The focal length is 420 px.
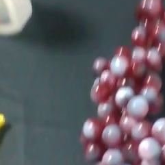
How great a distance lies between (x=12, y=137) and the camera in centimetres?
43.3

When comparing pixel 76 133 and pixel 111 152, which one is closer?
pixel 111 152

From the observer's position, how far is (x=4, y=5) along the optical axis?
0.465m

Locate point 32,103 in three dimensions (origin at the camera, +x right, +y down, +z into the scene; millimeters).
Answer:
(-54, 23, 452)

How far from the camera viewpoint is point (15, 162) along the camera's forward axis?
417mm

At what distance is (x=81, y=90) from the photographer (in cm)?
45.5

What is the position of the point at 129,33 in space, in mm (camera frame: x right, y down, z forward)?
(56, -57, 490)

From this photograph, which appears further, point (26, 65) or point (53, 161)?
point (26, 65)

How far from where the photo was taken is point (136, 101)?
0.369 meters

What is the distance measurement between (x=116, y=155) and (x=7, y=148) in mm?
124

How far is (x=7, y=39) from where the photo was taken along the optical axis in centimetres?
50.4

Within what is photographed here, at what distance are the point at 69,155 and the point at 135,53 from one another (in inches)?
4.79

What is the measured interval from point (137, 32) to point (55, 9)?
128 millimetres

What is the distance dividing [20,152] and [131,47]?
173 millimetres

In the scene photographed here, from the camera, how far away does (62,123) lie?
0.436m

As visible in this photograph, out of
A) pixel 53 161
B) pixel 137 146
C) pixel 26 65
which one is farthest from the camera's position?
pixel 26 65

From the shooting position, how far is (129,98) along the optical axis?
1.243 feet
